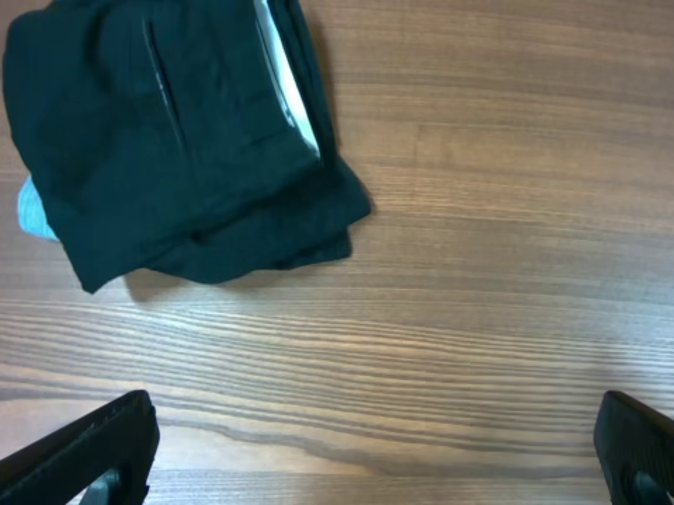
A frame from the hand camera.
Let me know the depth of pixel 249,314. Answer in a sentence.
Looking through the camera, pixel 249,314 is about 47.2 centimeters away.

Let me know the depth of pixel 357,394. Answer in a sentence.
Looking through the camera, pixel 357,394 is about 45.8 centimeters away.

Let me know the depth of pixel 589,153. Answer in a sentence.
Looking through the camera, pixel 589,153 is about 49.3 centimeters away.

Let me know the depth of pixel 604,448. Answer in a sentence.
Looking through the camera, pixel 604,448 is about 8.7 centimeters away.

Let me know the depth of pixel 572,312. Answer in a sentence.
Looking through the camera, pixel 572,312 is about 46.6 centimeters away.

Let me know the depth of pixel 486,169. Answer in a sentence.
Looking through the camera, pixel 486,169 is about 49.2 centimeters away.

